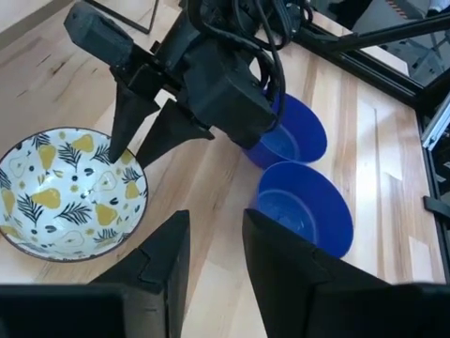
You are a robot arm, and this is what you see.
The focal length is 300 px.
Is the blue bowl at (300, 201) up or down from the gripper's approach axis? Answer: Down.
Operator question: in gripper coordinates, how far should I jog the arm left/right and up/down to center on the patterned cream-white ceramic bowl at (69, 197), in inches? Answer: Left: 5.0 in, down: 2.7 in.
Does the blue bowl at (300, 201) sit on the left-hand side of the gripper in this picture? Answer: No.
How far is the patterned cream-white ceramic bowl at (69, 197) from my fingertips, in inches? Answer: About 8.7 in.
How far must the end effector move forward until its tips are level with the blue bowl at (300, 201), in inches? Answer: About 10.0 in.
